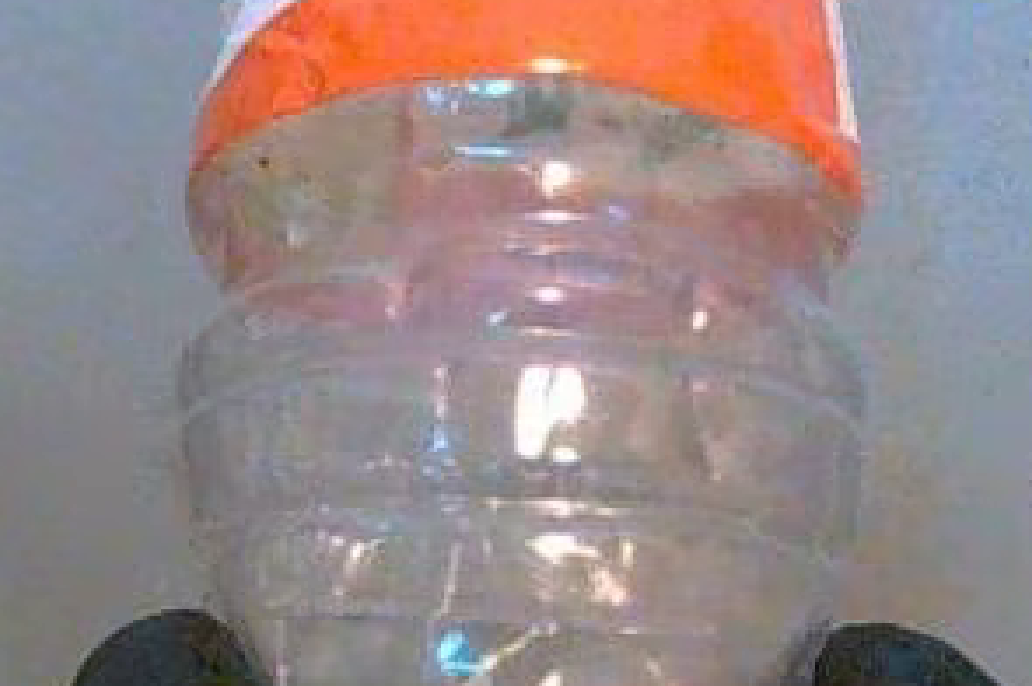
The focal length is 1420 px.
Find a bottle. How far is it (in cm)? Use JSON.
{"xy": [526, 397], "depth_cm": 8.9}
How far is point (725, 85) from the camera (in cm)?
9.4
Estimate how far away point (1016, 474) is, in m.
0.43
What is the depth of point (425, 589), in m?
0.09
